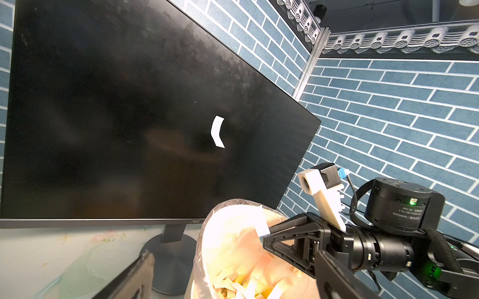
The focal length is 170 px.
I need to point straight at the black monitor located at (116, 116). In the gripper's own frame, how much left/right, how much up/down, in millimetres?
177 to the left; 28 up
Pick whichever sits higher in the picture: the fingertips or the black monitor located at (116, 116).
the black monitor located at (116, 116)
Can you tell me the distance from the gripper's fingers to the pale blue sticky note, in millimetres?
277
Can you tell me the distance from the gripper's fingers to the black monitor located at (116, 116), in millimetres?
262
